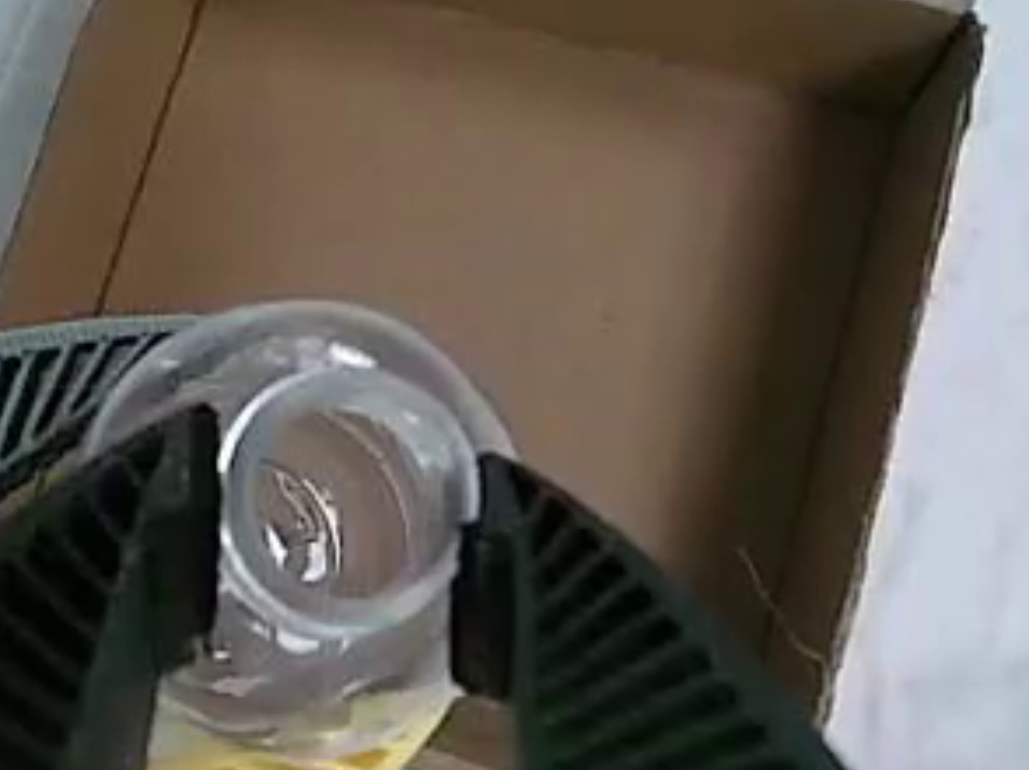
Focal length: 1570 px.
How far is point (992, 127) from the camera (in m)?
0.321
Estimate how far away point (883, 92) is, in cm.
31.2
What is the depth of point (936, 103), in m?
0.292
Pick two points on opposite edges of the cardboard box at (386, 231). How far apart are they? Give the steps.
Real size ≈ 16.0 cm
Edges: (42, 151), (908, 354)
Apparent size = √((908 − 42)² + (354 − 151)²) = 889 px
